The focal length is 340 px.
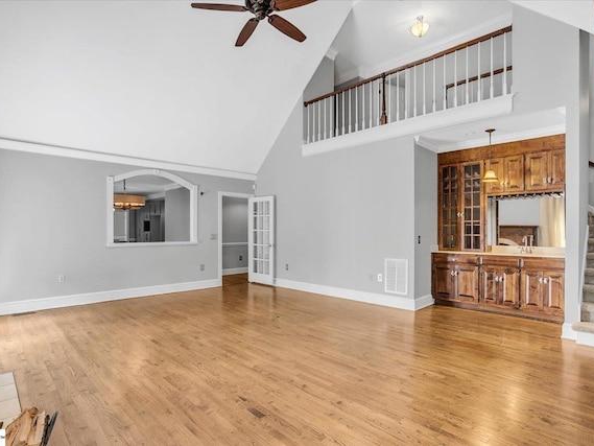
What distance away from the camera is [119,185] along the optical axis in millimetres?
9475

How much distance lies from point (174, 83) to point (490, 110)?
15.1 ft

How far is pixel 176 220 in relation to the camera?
31.1 feet

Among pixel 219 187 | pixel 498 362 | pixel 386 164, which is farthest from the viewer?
pixel 219 187

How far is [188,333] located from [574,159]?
5.06 metres

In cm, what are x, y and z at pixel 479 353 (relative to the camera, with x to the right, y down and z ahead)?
(189, 135, 357)

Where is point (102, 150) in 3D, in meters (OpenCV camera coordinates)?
(-3.42, -1.27, 5.88)

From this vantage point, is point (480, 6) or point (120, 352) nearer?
point (120, 352)

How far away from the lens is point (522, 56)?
4356 mm

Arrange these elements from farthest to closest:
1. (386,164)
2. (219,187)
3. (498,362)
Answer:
(219,187) > (386,164) > (498,362)

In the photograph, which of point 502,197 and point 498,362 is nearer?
point 498,362

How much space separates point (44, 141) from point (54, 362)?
3758 mm

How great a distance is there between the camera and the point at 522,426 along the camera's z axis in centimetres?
226

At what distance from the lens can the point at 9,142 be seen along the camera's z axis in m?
5.01

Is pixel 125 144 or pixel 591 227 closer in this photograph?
pixel 591 227

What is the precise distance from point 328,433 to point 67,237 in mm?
5363

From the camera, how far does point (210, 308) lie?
5.45 meters

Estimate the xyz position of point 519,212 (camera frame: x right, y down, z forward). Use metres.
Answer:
(3.57, -0.17, 5.57)

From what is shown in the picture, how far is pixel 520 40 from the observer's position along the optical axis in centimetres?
437

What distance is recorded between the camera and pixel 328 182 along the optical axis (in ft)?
21.6

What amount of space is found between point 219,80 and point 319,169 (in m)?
2.44

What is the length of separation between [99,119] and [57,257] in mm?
2338

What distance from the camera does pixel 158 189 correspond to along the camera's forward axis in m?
10.2
